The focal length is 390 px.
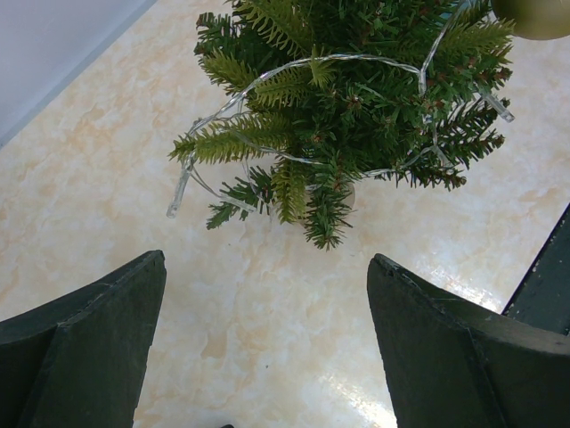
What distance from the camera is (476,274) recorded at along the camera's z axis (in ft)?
1.584

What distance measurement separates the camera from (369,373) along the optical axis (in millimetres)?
450

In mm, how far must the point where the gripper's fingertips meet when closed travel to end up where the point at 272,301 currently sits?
345

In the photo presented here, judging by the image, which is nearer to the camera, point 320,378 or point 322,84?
point 322,84

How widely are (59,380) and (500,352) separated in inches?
3.24

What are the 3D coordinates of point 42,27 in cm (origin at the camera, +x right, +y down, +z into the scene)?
(-37.0, -28.4, 55.8)

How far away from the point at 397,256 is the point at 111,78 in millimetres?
518

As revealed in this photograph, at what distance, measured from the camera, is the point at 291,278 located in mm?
490

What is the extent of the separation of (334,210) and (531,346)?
0.193 m

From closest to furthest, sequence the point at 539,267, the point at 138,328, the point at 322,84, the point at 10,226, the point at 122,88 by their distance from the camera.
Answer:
the point at 138,328
the point at 322,84
the point at 539,267
the point at 10,226
the point at 122,88

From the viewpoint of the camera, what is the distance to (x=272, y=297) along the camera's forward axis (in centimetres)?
48.3

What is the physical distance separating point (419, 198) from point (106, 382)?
482mm

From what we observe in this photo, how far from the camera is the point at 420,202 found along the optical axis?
0.517m

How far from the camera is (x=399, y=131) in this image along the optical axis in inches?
8.29

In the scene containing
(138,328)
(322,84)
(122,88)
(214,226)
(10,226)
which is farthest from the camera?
(122,88)

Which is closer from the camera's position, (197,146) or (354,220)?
(197,146)

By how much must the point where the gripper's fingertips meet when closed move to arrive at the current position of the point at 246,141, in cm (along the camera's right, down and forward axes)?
(-1.1, -5.7, 5.2)

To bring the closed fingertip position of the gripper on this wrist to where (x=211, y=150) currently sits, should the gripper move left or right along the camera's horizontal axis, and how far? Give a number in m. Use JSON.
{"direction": "left", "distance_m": 0.027}

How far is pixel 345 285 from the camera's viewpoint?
19.09 inches

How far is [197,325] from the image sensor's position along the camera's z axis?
18.71 inches

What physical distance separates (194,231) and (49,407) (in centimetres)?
45.3

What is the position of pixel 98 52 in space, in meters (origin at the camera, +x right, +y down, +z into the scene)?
(-0.319, -0.276, 0.633)

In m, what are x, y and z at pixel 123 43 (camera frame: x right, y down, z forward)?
(-0.274, -0.289, 0.632)

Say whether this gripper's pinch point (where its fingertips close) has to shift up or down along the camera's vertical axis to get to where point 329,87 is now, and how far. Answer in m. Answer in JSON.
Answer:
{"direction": "up", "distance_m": 0.079}

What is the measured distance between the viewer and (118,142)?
0.567 metres

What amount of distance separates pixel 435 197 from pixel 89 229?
1.556 ft
